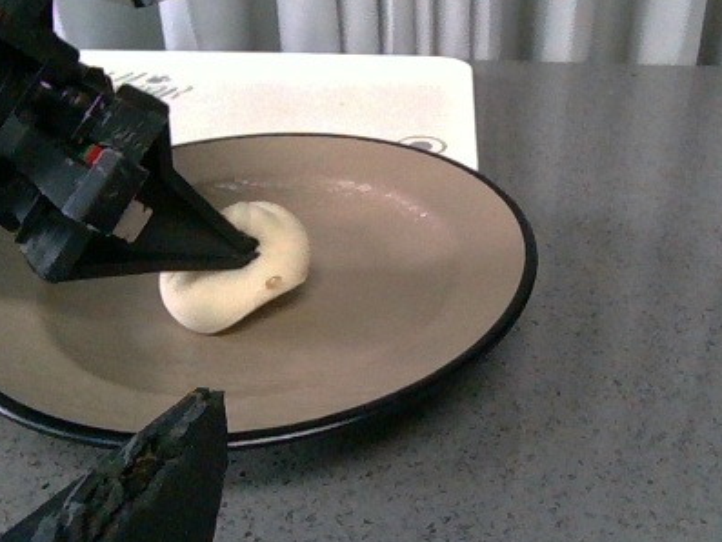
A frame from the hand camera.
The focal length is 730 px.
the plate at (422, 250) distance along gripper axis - 8.2 inches.
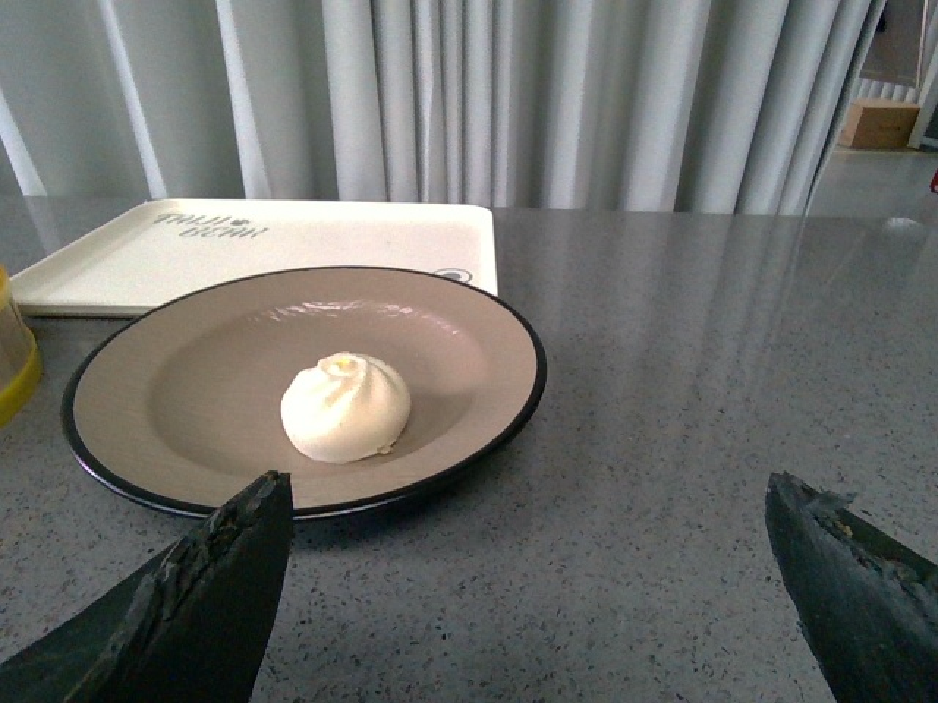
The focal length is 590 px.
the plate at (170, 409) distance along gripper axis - 6.1 inches.
